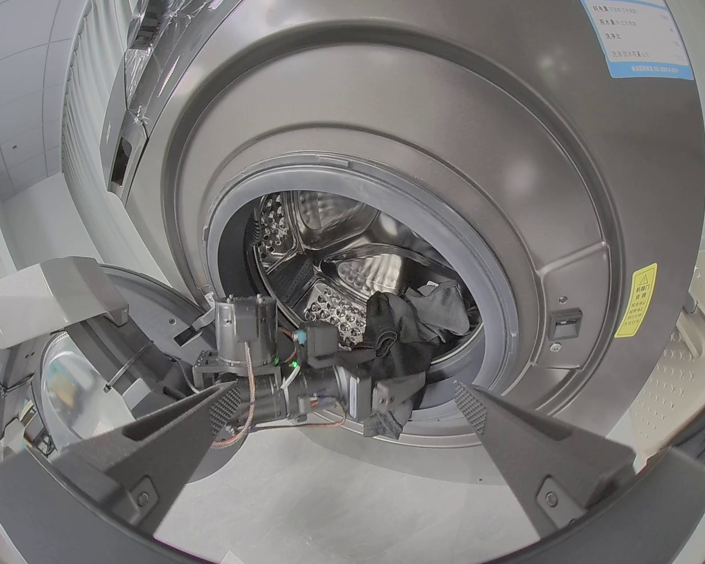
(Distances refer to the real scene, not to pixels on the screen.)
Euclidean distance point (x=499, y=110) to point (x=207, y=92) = 7 inches.
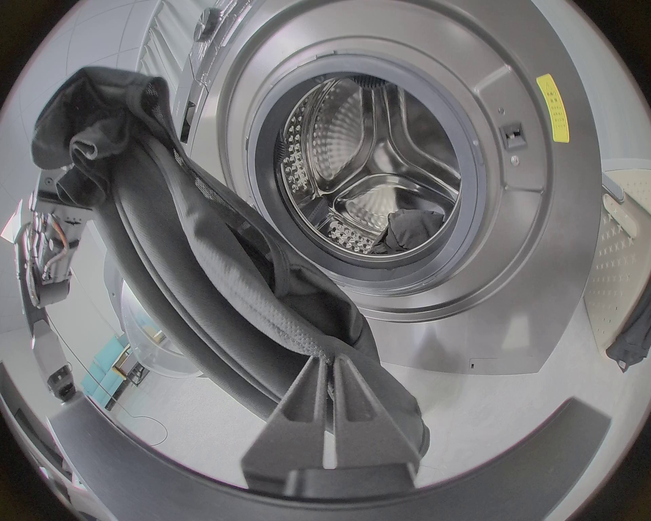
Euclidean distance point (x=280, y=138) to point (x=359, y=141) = 9 inches.
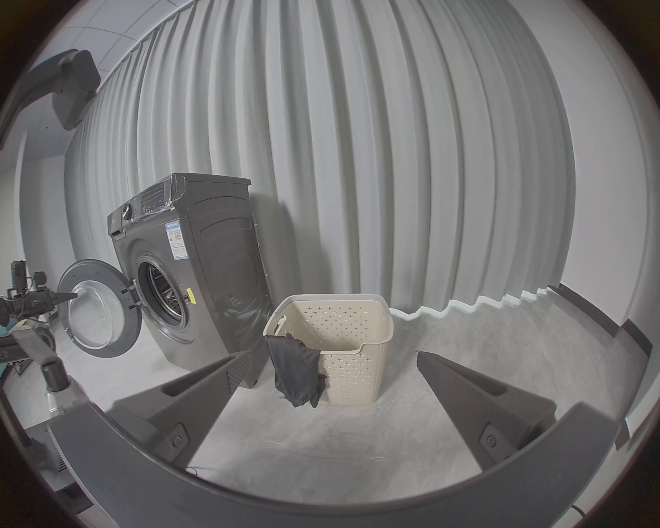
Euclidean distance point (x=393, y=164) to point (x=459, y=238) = 21 inches.
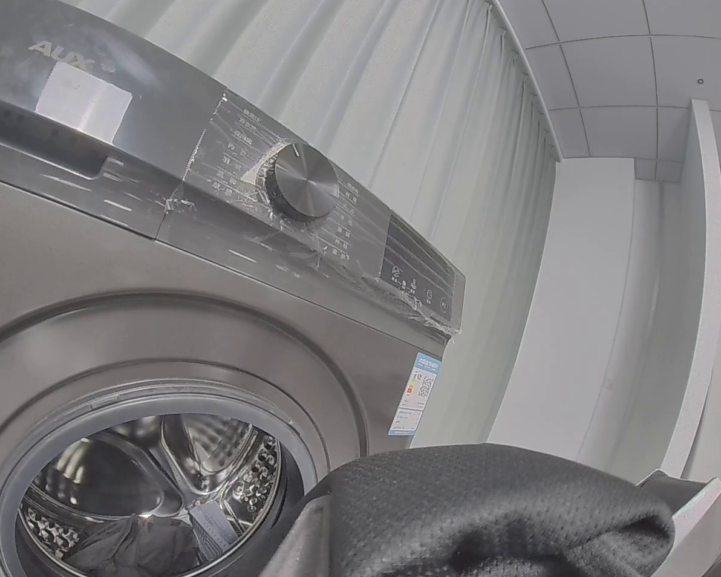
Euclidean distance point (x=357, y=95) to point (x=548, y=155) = 95 inches.
